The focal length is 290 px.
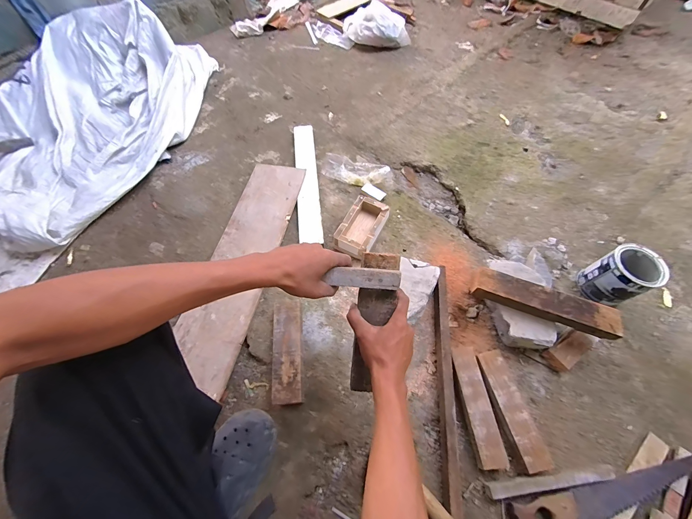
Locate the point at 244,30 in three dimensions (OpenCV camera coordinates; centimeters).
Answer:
(-49.9, -113.2, 143.3)

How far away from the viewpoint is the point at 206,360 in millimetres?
662

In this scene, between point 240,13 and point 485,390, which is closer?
point 485,390

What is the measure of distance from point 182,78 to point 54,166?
0.52 meters

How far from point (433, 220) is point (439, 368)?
42.9 centimetres

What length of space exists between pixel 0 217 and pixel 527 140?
64.44 inches

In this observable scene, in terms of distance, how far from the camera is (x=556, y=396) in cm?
64.0

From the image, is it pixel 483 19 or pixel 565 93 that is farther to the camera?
pixel 483 19

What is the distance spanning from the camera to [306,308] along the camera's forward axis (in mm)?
730

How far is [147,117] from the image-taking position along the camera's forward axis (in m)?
1.02

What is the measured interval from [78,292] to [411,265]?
23.59 inches

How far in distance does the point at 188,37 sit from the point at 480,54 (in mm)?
1377

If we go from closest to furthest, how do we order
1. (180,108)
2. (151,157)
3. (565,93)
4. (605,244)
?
(605,244) < (151,157) < (180,108) < (565,93)

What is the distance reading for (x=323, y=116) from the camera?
1.11m

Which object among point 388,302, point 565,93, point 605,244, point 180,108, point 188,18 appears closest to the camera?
point 388,302

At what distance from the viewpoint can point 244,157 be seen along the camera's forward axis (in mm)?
995

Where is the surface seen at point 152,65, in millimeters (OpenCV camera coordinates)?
(-687, -691, 1033)

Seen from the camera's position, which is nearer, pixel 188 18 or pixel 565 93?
pixel 565 93

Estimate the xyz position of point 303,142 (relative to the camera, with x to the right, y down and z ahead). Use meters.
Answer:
(-0.147, -0.411, 1.016)

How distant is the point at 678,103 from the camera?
1135 millimetres

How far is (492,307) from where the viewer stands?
70.6 cm

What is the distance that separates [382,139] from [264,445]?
973 mm

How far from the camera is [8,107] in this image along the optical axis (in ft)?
3.34
